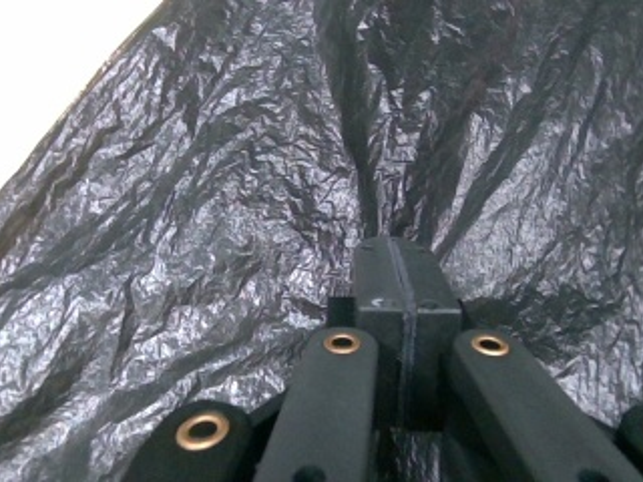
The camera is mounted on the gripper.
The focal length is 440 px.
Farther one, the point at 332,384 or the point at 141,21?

It's the point at 141,21.

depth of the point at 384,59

Approximately 15.6 centimetres.

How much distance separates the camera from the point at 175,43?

Its depth is about 16.2 centimetres.

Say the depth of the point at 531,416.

About 5.5 centimetres.

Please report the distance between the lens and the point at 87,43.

Estimated at 16.5 centimetres.

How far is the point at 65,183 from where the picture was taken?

Somewhere near 14.5 centimetres.

